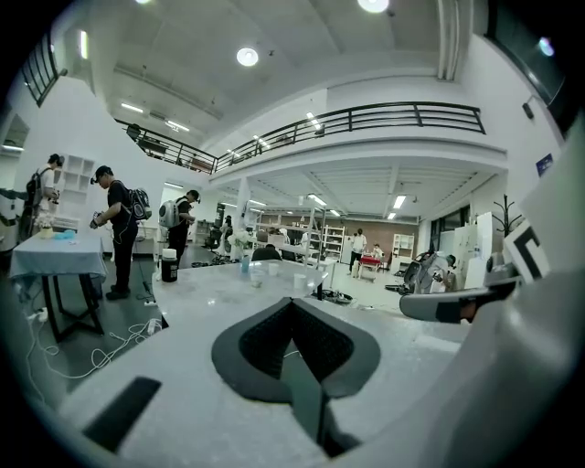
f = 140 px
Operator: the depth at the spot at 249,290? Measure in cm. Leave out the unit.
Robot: 66
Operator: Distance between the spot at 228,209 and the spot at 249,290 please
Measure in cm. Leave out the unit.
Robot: 544
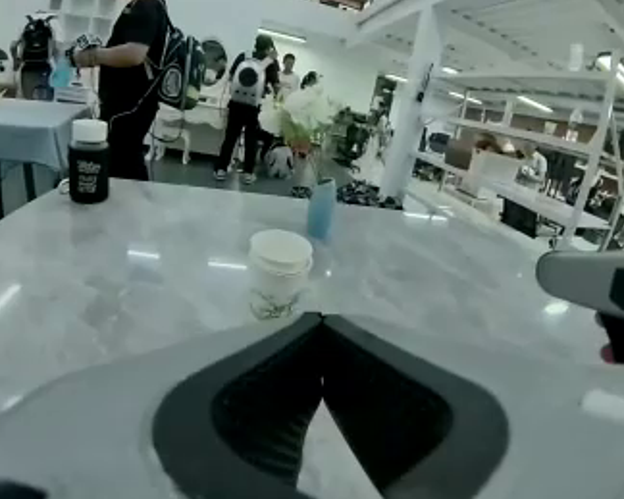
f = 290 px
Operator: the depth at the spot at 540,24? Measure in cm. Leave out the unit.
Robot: 210
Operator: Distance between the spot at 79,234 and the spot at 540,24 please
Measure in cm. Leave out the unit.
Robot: 422
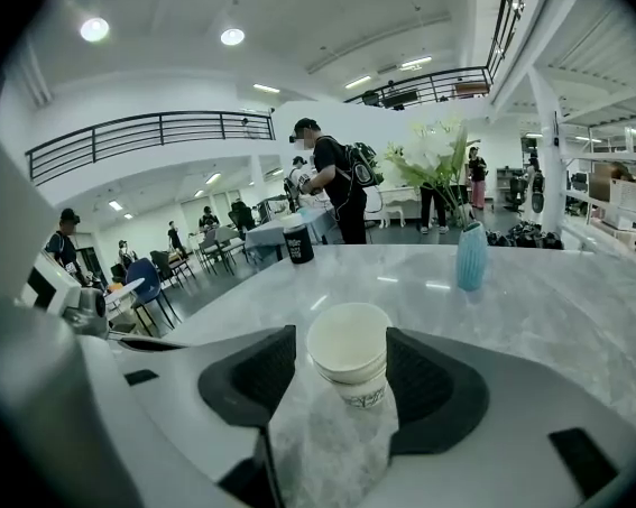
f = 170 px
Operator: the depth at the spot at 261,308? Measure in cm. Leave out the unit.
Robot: 38
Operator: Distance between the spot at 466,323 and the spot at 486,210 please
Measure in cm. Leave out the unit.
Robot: 438
